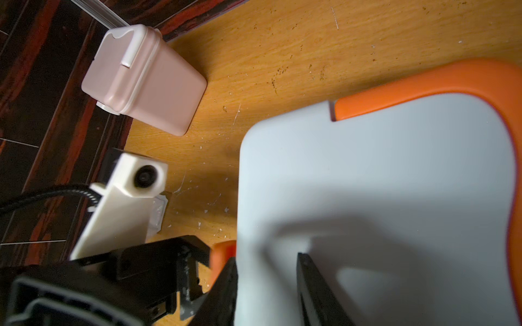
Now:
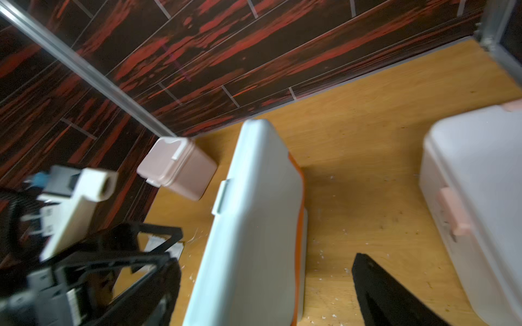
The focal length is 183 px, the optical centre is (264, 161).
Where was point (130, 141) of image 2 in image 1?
[73, 43]
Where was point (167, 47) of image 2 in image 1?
out of view
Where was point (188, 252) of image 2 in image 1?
[174, 207]
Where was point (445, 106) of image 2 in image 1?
out of view
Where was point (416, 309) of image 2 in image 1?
on the gripper
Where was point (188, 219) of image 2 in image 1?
[171, 161]
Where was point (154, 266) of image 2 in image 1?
moved
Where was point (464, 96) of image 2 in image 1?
out of view
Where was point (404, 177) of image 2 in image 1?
out of view
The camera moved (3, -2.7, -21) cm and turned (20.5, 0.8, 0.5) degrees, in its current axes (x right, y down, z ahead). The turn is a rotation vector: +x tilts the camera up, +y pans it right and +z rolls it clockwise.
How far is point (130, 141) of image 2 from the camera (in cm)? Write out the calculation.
Match in image 1: (73, 43)
Lens distortion: small, but non-square pixels can throw off triangulation
Estimated depth ≈ 81.4 cm
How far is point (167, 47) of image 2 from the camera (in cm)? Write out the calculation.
Match in image 1: out of view, so can't triangulate
Estimated depth ≈ 59.0 cm
